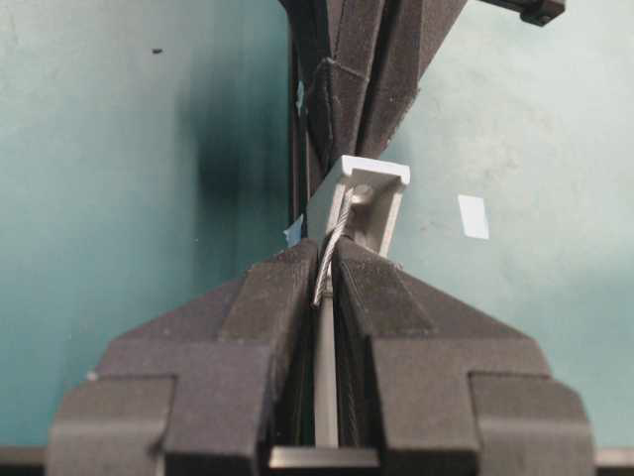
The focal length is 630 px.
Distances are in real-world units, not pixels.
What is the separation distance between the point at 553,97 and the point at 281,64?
12.7 centimetres

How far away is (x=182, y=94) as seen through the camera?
22.7 cm

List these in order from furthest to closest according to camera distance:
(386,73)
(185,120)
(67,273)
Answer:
1. (185,120)
2. (67,273)
3. (386,73)

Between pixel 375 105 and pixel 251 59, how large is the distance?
9.8 centimetres

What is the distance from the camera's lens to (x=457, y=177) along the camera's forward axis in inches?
9.75

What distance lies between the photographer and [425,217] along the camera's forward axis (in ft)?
0.770

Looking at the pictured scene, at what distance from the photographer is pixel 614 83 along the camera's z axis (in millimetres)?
302

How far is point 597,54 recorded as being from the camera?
0.308 m

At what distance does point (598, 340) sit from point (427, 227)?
5.60 inches

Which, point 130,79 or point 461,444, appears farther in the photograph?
point 130,79

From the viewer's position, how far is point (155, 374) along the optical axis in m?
0.066

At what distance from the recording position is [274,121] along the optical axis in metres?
0.234

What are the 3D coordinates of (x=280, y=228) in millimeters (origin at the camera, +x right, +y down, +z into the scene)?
(-9, -2, 215)

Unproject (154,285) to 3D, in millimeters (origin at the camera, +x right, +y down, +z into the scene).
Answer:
(-35, 12, 145)

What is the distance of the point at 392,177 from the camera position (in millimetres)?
160

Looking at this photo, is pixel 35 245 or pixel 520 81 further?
pixel 520 81

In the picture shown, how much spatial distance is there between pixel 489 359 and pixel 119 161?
0.550 feet

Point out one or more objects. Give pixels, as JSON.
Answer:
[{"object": "wire", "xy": [334, 243]}]
